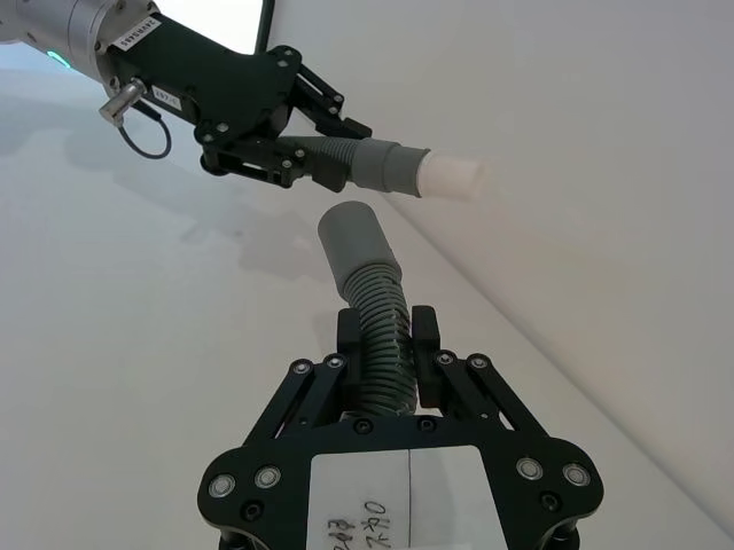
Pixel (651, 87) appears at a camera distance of 30 centimeters.
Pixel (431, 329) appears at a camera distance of 16 centimeters.
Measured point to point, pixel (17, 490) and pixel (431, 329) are 25 centimeters apart.
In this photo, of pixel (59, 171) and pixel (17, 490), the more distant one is pixel (59, 171).
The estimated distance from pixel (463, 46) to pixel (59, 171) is 40 centimeters.
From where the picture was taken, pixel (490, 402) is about 14 centimeters away.
